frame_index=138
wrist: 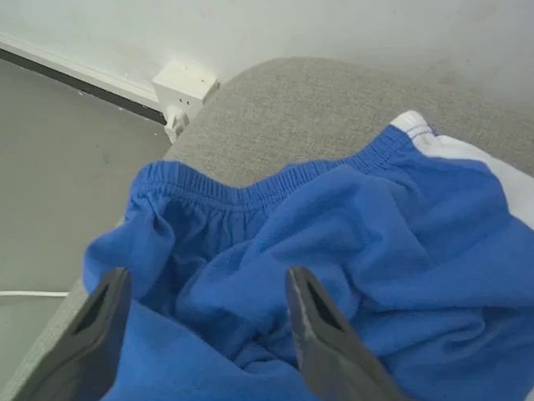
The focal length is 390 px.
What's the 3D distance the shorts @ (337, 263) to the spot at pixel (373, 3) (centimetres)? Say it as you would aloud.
twenty-nine centimetres
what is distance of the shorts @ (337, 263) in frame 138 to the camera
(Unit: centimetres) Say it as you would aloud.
eighteen centimetres
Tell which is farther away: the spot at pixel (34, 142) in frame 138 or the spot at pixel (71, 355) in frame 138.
the spot at pixel (34, 142) in frame 138
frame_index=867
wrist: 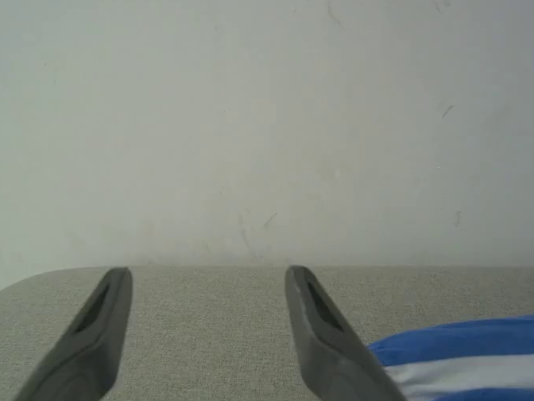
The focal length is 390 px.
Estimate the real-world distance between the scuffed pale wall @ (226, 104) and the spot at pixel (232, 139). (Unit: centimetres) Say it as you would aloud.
four centimetres
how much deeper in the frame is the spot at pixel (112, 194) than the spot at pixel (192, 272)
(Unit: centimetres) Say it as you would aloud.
ten centimetres
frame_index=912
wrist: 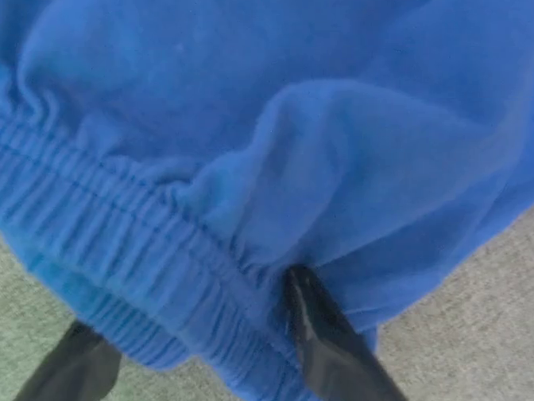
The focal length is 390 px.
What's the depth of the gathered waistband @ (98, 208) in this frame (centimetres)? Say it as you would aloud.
eight centimetres
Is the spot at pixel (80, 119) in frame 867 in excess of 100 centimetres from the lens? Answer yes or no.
no
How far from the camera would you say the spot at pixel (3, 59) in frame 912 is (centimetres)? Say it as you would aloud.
seven centimetres
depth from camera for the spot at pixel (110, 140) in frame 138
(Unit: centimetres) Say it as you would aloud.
seventy-four centimetres
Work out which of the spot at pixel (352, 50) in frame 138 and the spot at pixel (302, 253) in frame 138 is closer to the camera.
the spot at pixel (302, 253) in frame 138
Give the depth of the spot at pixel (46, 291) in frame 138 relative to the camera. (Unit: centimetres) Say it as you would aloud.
sixty centimetres
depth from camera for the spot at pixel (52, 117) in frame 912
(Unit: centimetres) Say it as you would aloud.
eight centimetres
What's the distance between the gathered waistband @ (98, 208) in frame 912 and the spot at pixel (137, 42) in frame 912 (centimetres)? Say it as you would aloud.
four centimetres
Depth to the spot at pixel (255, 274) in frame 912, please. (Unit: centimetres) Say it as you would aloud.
nine centimetres
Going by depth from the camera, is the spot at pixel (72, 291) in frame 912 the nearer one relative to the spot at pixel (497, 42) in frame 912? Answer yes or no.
yes
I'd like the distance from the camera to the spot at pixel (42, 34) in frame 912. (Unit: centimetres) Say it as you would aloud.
eight centimetres
